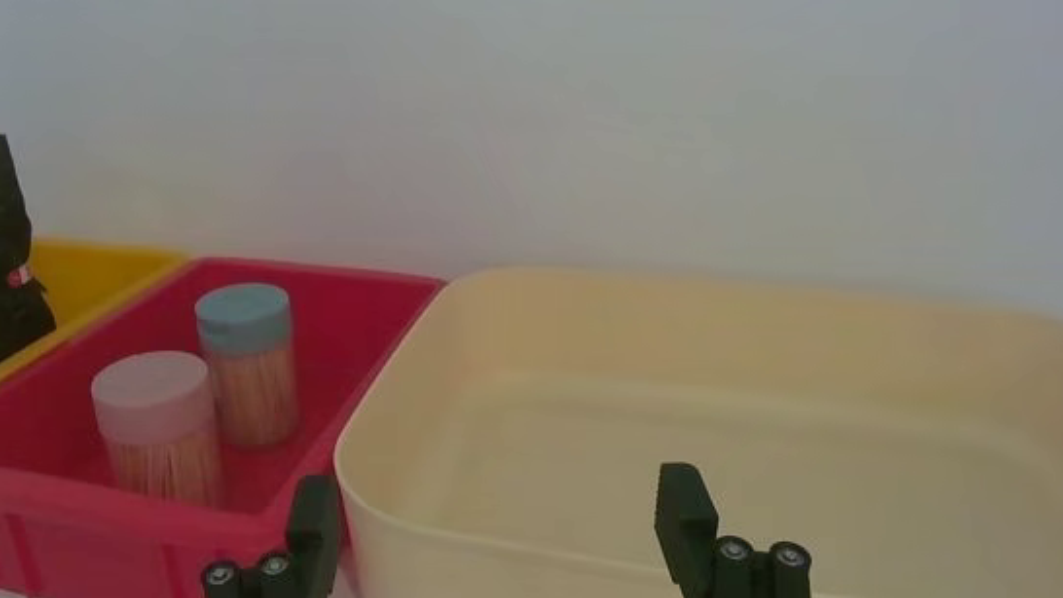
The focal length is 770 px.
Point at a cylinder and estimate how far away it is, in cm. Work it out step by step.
Location: (242, 318)
Endpoints: (239, 284), (262, 444)
Span in pixels = √((262 - 239)² + (444 - 284)²) = 162 px
True span ≈ 9.0 cm
Depth = focal length · true span / span in pixels = 770 · 9.0 / 162 = 42.8 cm
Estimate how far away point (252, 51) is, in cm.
52.5
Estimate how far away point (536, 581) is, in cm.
24.8
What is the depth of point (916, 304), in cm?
44.5
